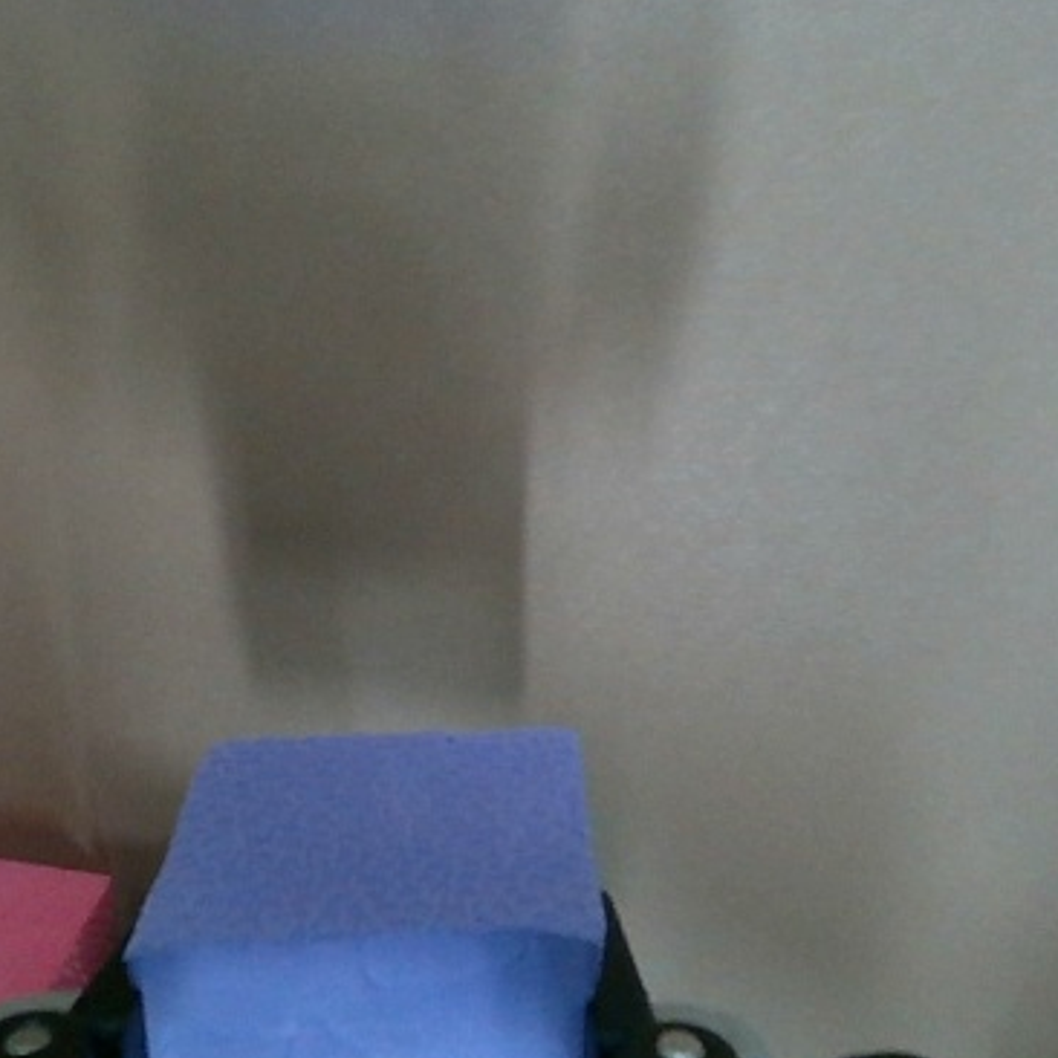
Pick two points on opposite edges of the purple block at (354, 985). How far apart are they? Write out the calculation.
Physical size ≈ 5.1 cm
Endpoints: (143, 985), (591, 985)
Size in the image = 591 − 143 = 448 px
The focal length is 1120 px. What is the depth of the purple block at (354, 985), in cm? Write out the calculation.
Depth = focal length × physical size ÷ size in the image = 1120 × 5.1 ÷ 448 = 12.8 cm
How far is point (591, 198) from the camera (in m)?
0.209
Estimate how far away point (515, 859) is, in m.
0.137
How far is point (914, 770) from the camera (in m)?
0.245
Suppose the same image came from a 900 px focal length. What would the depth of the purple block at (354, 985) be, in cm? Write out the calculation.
Depth = focal length × physical size ÷ size in the image = 900 × 5.1 ÷ 448 = 10.2 cm
